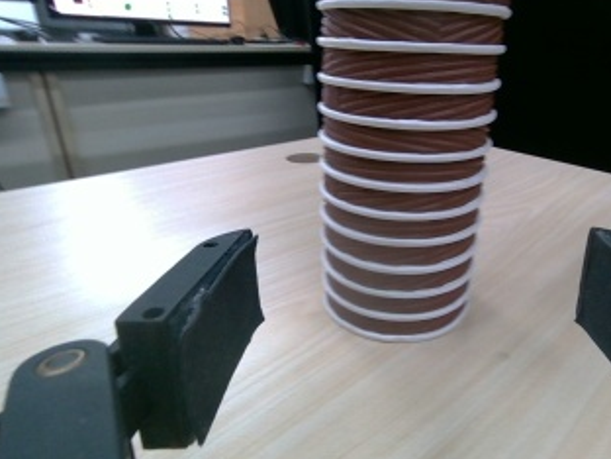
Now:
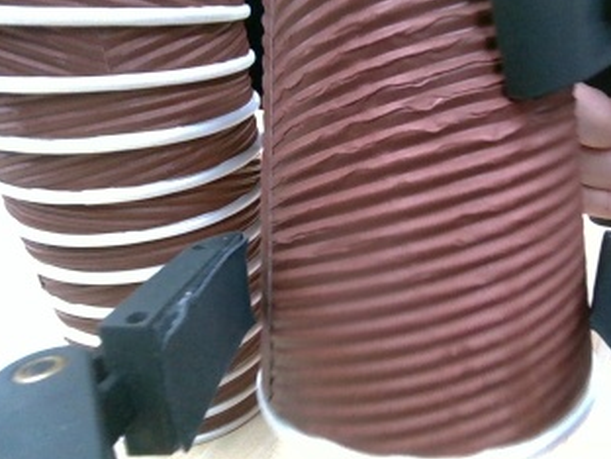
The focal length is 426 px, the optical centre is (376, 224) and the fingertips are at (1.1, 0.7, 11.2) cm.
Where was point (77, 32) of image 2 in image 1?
[430, 14]
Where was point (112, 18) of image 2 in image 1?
[451, 7]
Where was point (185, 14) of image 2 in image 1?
[486, 8]
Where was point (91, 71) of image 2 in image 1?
[429, 39]
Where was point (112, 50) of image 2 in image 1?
[444, 27]
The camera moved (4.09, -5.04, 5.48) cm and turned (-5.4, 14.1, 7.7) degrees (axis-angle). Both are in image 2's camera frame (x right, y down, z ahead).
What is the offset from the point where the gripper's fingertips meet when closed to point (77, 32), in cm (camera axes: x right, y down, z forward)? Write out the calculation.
Same point in image 1: (430, 14)
Lens distortion: small
Without the rotation = (430, 14) rotated by (5.4, -14.1, -7.7) degrees = (292, -39)
Disparity in x = 292 − 77 = 215 px
Pixels from centre = 292 − 376 = -84 px
Depth = (focal length × move right − pixels from centre × move ahead) / disparity = (426 × 4.09 − (-84) × 5.48) / 215 = (1742.34 − (-460.32)) / 215 = 2202.66 / 215 = 10.2 cm
Right of the camera ≈ -7.3 cm
Down from the camera ≈ -4.7 cm
From the fingertips = (right, down, depth) − fingertips = (-7.3, -4.7, 10.2) − (1.1, 0.7, 11.2) = (-8.4, -5.4, -1.0) cm
If I closed now, would that point be between the fingertips? no
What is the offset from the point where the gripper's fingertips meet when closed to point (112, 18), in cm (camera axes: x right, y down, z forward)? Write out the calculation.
Same point in image 1: (451, 7)
Lens distortion: small
Without the rotation = (451, 7) rotated by (5.4, -14.1, -7.7) degrees = (313, -47)
Disparity in x = 313 − 112 = 201 px
Pixels from centre = 313 − 376 = -63 px
Depth = (focal length × move right − pixels from centre × move ahead) / disparity = (426 × 4.09 − (-63) × 5.48) / 201 = (1742.34 − (-345.24)) / 201 = 2087.58 / 201 = 10.4 cm
Right of the camera ≈ -6.6 cm
Down from the camera ≈ -5.1 cm
From the fingertips = (right, down, depth) − fingertips = (-6.6, -5.1, 10.4) − (1.1, 0.7, 11.2) = (-7.7, -5.8, -0.8) cm
If I closed now, would that point be between the fingertips? no
